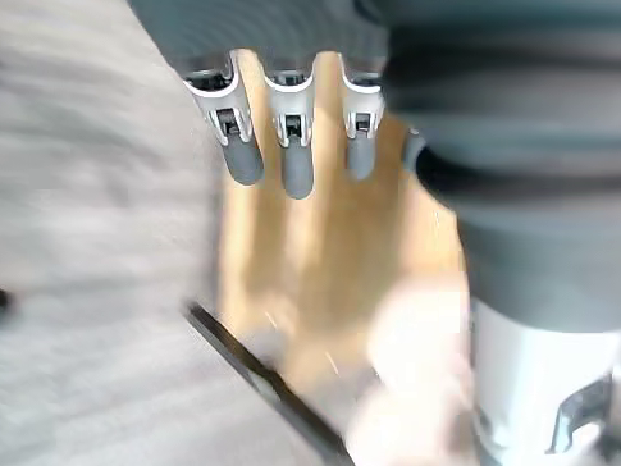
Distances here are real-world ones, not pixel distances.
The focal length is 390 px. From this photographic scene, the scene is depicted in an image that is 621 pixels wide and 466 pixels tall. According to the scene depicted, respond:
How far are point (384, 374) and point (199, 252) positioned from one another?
1.482 ft

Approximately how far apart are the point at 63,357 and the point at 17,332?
0.07 meters

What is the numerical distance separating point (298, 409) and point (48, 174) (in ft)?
1.41

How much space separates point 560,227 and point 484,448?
69 millimetres

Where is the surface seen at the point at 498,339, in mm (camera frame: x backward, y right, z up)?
(-61, 31, -17)

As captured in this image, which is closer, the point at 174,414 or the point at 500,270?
the point at 500,270

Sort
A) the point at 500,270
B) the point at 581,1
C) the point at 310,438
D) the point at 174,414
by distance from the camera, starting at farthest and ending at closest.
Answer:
the point at 174,414, the point at 310,438, the point at 500,270, the point at 581,1

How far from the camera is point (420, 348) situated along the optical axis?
263 mm

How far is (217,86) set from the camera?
0.376 feet

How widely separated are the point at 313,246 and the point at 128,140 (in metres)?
0.32

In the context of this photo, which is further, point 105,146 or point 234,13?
point 105,146

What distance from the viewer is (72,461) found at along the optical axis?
23.82 inches

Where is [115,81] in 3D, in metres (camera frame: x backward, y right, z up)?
(-0.532, -0.258, 0.202)

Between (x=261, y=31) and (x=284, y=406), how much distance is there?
1.420 feet

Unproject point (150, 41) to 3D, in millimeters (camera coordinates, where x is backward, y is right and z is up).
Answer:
(-542, -217, 260)

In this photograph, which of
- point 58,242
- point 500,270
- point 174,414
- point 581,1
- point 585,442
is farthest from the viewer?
point 174,414

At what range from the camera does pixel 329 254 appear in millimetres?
445

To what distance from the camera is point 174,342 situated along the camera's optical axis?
0.66 metres

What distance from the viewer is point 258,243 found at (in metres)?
0.58

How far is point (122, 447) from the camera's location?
648 millimetres

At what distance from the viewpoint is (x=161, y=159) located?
0.59 meters

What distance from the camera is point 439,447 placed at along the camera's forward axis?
316mm

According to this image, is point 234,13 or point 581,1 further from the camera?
point 234,13
